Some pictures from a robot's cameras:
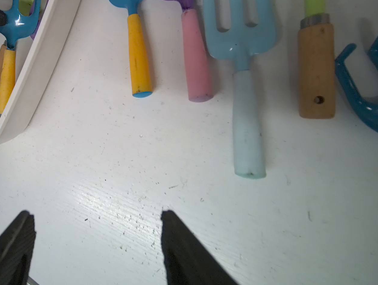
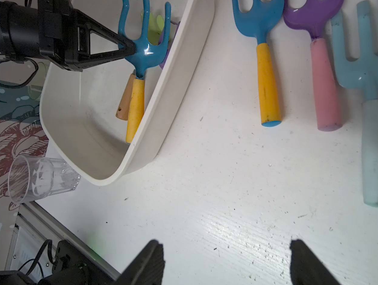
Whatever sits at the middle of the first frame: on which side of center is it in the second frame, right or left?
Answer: Right.
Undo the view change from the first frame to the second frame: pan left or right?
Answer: Right.
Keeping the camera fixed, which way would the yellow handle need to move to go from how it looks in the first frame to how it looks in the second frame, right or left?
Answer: Right.
